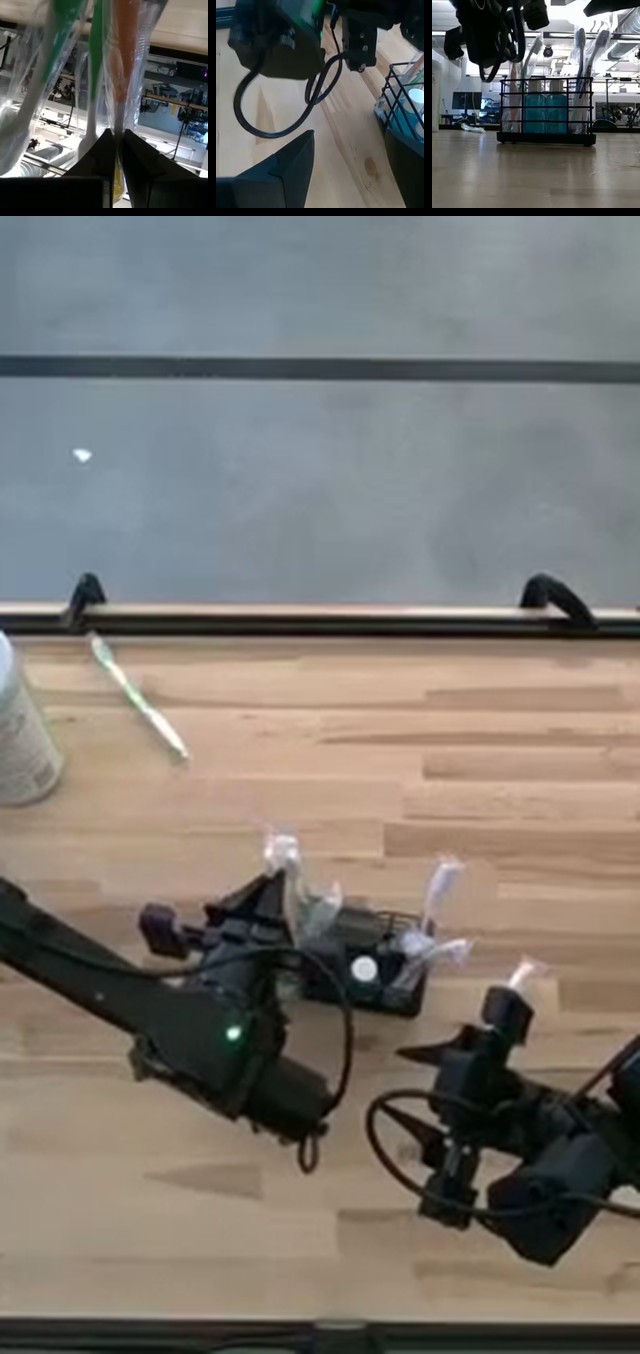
[request] By how much, and which way, is the rack at (405, 104) off to the side of the gripper? A rough figure will do.
[reply] 7 centimetres right
[request] Along the approach axis, how far is the rack at (405, 104) ahead of the jaws? A rough figure will do.
[reply] around 11 centimetres
